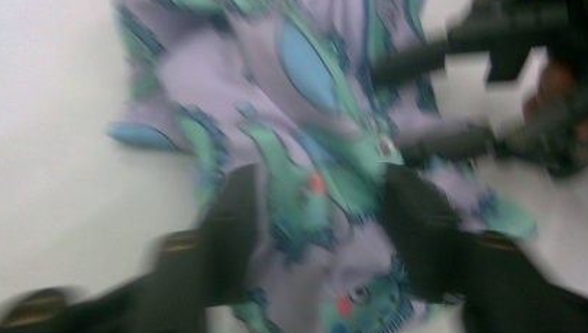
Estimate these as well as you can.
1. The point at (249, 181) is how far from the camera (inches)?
3.4 inches
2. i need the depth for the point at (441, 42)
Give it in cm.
16.6 centimetres
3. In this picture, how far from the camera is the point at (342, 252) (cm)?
9.9 centimetres
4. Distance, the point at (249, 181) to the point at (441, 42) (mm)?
139 millimetres
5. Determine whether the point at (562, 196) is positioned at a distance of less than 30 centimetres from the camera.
yes
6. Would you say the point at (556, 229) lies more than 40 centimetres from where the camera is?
no
